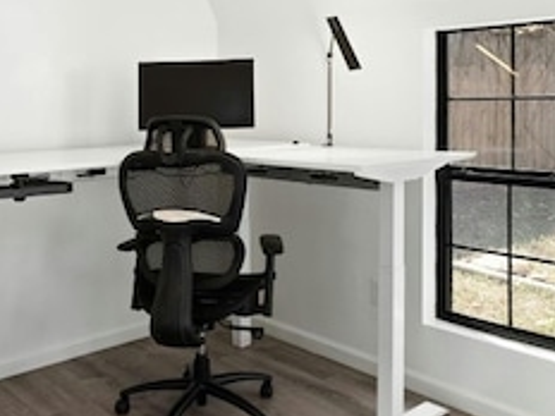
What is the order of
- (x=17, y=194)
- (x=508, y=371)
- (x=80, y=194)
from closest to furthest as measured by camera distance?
(x=17, y=194) → (x=508, y=371) → (x=80, y=194)

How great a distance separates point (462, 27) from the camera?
3.13m

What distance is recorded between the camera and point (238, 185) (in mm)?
2669

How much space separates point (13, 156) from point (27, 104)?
0.41 metres

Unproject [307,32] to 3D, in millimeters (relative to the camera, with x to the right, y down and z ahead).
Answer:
(154, -967, 3746)

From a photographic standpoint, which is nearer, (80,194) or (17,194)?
(17,194)

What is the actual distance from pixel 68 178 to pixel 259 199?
3.90ft

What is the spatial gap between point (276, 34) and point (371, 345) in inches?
69.4

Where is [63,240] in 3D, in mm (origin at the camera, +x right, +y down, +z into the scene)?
(-1126, 158, 3618)

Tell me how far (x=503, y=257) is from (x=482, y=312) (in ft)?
0.95

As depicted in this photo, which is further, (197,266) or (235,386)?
(235,386)

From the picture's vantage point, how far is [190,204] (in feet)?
9.02

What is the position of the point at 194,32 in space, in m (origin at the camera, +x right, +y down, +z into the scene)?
(-0.51, -1.07, 4.11)

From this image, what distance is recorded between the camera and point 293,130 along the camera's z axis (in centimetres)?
395

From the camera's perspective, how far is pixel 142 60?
385 centimetres

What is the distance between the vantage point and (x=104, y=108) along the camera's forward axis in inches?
146

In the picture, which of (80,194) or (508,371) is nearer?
(508,371)

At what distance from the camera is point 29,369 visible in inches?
140

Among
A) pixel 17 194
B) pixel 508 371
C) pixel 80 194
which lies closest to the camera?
pixel 17 194

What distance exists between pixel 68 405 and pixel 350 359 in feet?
4.69

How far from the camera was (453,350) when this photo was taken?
329 centimetres

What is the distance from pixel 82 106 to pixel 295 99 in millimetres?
1171

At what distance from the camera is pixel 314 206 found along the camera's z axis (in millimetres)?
3870
